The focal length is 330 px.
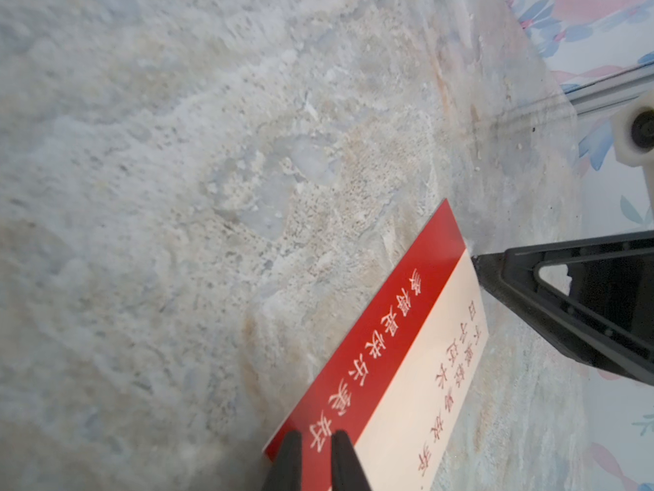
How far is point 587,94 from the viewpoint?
19.09 inches

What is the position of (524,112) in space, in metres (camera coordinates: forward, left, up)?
(0.328, -0.191, 0.120)

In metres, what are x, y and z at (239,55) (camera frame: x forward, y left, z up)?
(0.099, 0.026, 0.053)

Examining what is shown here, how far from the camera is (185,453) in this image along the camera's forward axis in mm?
79

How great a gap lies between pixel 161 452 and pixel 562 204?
19.54 inches

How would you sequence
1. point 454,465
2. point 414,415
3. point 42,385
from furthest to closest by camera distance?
1. point 454,465
2. point 414,415
3. point 42,385

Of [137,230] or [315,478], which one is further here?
[315,478]

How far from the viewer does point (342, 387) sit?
0.117 meters

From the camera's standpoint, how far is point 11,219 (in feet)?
0.198

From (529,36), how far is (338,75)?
0.365 m

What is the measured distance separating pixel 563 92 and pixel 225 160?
0.561m

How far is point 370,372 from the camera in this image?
130 millimetres

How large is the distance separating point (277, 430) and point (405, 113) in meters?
0.143

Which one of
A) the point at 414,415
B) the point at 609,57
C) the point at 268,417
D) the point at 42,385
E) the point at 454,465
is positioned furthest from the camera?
the point at 609,57

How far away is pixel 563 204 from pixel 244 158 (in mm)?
470

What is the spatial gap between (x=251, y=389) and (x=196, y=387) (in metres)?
0.017

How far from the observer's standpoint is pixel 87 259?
6.8 cm

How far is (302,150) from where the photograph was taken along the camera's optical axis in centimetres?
11.4

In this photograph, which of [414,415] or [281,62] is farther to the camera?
[414,415]

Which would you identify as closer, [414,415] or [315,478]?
[315,478]

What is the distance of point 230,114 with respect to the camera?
9.5cm

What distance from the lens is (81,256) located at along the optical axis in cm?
6.8

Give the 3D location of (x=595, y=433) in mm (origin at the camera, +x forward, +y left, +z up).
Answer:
(484, -394, -259)
